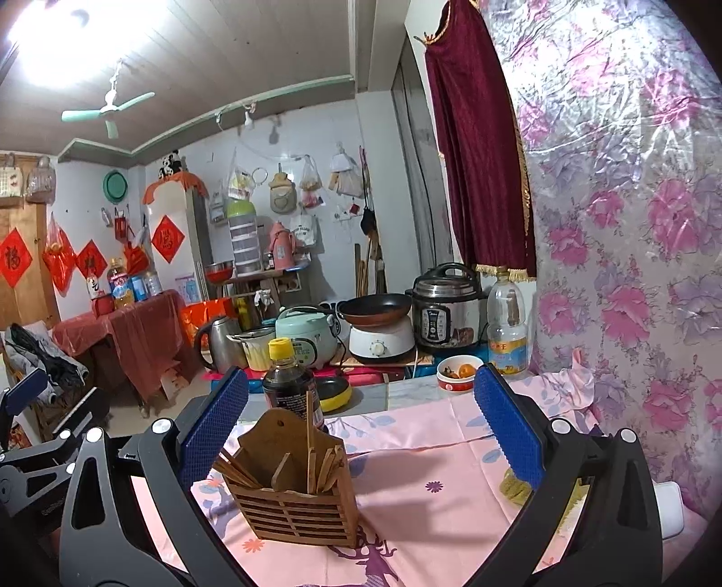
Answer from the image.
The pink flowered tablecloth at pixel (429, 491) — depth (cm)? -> Judging by eye, the pink flowered tablecloth at pixel (429, 491) is 32.5 cm from the camera.
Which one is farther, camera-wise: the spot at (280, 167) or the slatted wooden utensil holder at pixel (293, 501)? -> Between the spot at (280, 167) and the slatted wooden utensil holder at pixel (293, 501), the one lying at greater depth is the spot at (280, 167).
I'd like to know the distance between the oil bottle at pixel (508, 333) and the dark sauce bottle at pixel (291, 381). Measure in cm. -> The Euclidean distance from the oil bottle at pixel (508, 333) to the dark sauce bottle at pixel (291, 381) measures 53.9 cm.
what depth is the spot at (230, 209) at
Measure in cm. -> Relative to the camera, the spot at (230, 209) sits at a depth of 203.2 cm.
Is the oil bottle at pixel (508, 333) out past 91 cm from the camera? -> No
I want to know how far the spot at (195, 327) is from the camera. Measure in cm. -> The spot at (195, 327) has a depth from the camera of 183.9 cm.
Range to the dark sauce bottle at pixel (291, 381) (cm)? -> The dark sauce bottle at pixel (291, 381) sits 34.0 cm from the camera.
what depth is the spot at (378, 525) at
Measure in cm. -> The camera's distance to the spot at (378, 525) comes out to 27.4 cm.
